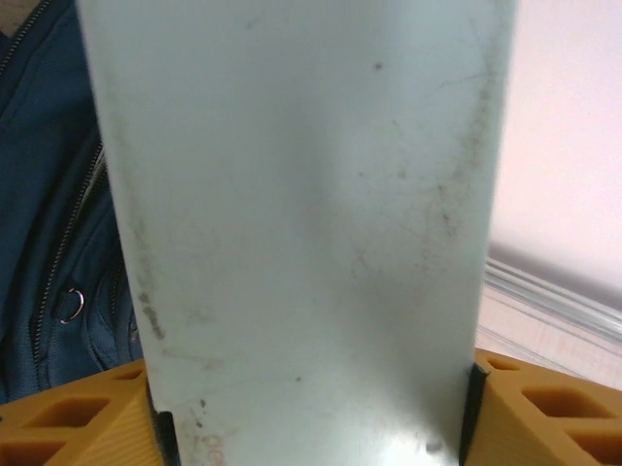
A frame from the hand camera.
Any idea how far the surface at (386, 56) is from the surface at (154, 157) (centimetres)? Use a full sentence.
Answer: The distance of the surface at (386, 56) from the surface at (154, 157) is about 4.1cm.
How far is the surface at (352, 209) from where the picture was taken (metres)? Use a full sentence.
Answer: The surface at (352, 209) has a depth from the camera of 0.067m.
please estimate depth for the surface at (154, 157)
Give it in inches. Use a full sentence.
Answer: Seen from the camera, the surface at (154, 157) lies at a depth of 2.4in.
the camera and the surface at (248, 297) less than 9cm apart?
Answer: yes
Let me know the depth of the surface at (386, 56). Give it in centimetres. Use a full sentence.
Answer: The distance between the lens and the surface at (386, 56) is 6.1cm.
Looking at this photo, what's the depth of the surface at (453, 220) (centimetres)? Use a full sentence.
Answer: The surface at (453, 220) appears at a camera distance of 7.0cm.
